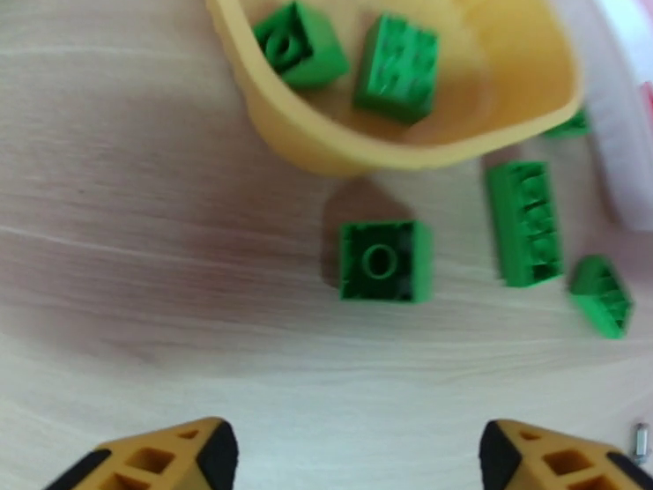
**Shift the hand to face the small square green brick at (297, 38): how much over and up or down?**
left: 2.5 cm, then up: 10.4 cm

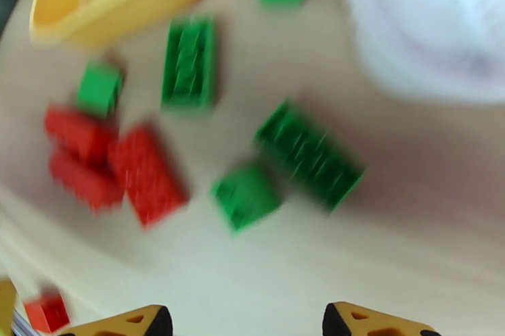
**Shift the hand to face the red lego at (139, 164): how much over and up or down?**
left: 6.9 cm, then up: 1.2 cm

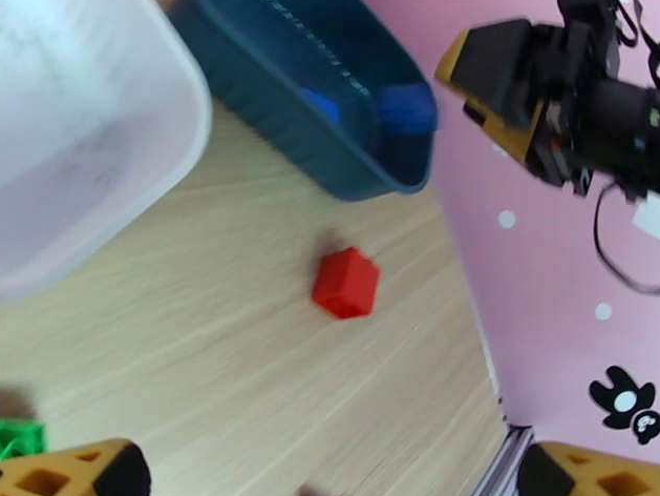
**Shift the hand to face the green lego at (1, 438): how much over and up or down?**
left: 14.5 cm, then down: 4.8 cm

